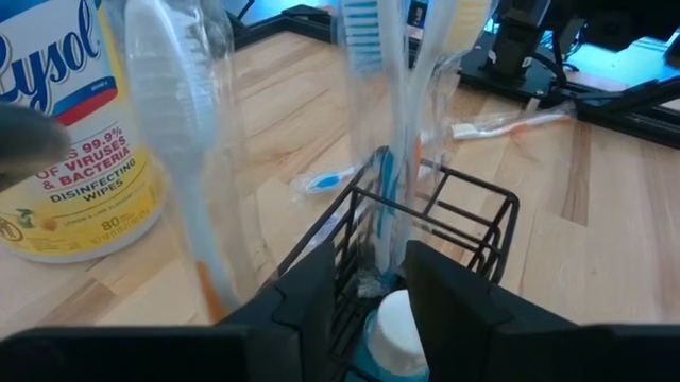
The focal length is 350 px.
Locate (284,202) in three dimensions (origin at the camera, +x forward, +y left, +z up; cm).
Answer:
(29.0, 4.9, -0.7)

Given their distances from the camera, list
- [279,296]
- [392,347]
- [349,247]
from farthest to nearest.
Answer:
[349,247]
[392,347]
[279,296]

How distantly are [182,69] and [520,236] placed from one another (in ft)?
0.954

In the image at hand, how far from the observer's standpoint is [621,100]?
0.420m

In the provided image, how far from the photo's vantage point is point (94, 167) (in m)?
0.194

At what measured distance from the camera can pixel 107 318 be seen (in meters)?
0.206

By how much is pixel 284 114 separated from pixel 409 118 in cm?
28.5

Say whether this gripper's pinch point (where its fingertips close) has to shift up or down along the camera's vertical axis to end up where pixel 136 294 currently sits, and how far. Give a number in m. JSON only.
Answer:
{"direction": "down", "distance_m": 0.045}

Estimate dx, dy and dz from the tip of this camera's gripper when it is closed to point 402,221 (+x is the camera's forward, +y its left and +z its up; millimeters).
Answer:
(64, -20, 6)

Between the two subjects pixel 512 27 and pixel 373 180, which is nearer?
pixel 373 180

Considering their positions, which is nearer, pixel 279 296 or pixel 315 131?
pixel 279 296

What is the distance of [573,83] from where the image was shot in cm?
48.3

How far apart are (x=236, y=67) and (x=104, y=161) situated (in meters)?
0.315

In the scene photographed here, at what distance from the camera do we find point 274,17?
0.583 metres

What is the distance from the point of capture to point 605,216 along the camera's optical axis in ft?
1.023

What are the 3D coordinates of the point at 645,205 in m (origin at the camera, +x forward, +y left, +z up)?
(0.330, -0.294, -0.011)

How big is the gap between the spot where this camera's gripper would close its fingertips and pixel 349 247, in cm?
9.9

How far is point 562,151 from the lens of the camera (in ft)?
1.273

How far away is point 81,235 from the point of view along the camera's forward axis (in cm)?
21.1

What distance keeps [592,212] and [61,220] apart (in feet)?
1.350

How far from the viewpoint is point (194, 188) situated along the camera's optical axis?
0.073 meters

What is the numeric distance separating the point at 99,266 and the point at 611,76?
2.253ft

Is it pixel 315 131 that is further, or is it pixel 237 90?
pixel 237 90

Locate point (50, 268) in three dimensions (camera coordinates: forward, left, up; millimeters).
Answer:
(226, 194, -50)

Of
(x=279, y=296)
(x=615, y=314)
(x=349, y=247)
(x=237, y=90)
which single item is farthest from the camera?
(x=237, y=90)

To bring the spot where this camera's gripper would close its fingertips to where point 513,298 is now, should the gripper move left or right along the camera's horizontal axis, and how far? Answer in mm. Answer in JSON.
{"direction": "right", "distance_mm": 24}

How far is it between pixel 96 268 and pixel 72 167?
8.1cm
